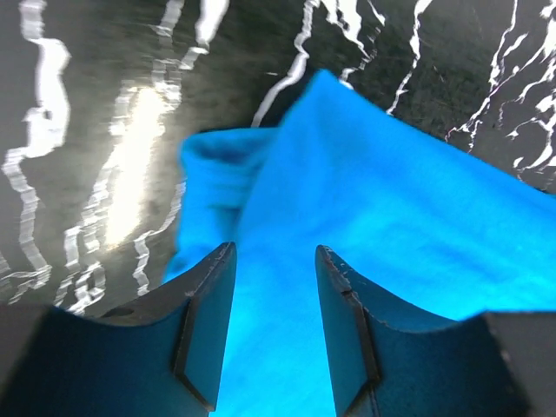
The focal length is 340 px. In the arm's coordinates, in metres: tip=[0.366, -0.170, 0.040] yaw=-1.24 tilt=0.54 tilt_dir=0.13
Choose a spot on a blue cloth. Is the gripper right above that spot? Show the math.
Blue cloth: at (408, 208)
Going straight down, the gripper lands at: (272, 245)
Gap right in the picture ~ 0.064 m
Gap up in the picture ~ 0.017 m
Picture right, in the arm's axes = (cos(yaw), sin(yaw)) = (cos(-1.24), sin(-1.24)) = (0.325, -0.946)
Picture up, in the arm's axes = (-sin(yaw), cos(yaw)) = (0.946, 0.325)
Move = gap right * picture right + gap up * picture up = 0.064 * (0.325, -0.946) + 0.017 * (0.946, 0.325) = (0.037, -0.055) m
Goal = tip + move = (0.366, -0.170) + (0.037, -0.055) = (0.403, -0.225) m
Length of the move = sqrt(0.037**2 + (-0.055)**2) = 0.066 m
Lined up (within 0.02 m)? 0.066 >= 0.02, so no
